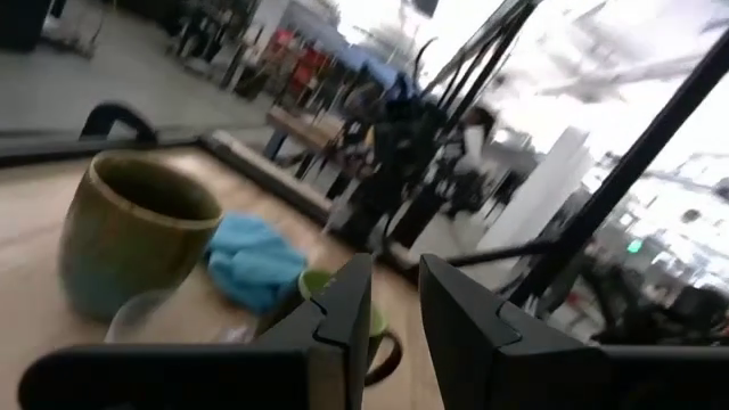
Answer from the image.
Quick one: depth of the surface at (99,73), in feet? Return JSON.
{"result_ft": 10.7}
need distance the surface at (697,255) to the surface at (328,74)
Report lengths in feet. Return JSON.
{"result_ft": 14.8}
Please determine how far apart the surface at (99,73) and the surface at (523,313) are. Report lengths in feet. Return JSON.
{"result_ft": 13.7}
